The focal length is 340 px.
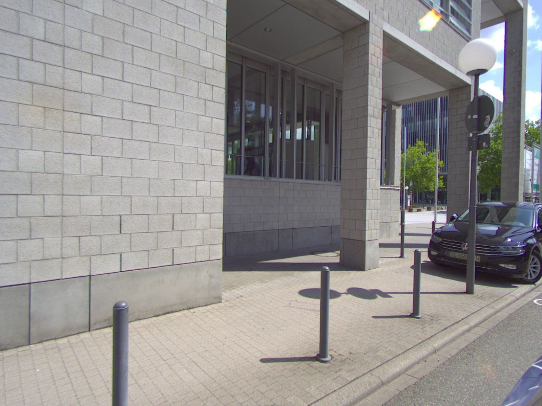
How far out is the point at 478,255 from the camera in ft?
20.2

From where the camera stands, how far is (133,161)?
12.2ft

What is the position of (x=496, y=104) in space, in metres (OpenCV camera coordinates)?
(3.46, -1.46, 5.13)

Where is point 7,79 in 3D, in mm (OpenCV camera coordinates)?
(-2343, -1065, 2993)

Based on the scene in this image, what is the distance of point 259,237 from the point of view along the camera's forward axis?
823 centimetres

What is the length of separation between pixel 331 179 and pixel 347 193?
121 inches

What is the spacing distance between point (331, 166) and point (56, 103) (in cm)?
781

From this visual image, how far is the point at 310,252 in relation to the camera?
8347 millimetres

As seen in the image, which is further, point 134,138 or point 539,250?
point 539,250

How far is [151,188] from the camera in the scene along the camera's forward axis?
3.86 metres

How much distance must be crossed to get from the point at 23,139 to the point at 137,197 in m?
1.15

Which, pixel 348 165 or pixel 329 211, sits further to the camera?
pixel 329 211

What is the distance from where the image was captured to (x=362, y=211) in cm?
673

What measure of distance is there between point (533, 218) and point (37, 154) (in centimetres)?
852

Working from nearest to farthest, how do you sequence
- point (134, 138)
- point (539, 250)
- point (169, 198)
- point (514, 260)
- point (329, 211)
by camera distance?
point (134, 138) → point (169, 198) → point (514, 260) → point (539, 250) → point (329, 211)

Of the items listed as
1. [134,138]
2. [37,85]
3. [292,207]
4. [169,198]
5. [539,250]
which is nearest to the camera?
[37,85]

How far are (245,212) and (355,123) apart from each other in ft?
10.2

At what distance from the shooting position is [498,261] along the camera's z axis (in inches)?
238

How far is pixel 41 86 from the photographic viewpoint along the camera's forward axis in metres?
3.16

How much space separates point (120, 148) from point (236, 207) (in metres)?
4.26

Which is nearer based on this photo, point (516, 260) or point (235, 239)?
point (516, 260)

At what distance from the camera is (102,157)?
11.5 feet

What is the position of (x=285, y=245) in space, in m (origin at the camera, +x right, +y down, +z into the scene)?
(0.37, 1.06, 8.77)
